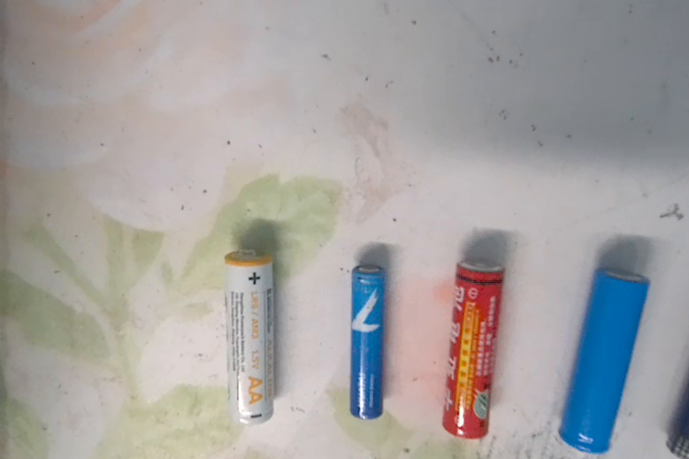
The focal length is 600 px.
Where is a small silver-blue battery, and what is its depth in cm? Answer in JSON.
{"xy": [370, 275], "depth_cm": 17.2}
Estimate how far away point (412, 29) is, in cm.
16.5
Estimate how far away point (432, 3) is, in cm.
16.3
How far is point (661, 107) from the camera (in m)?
0.161
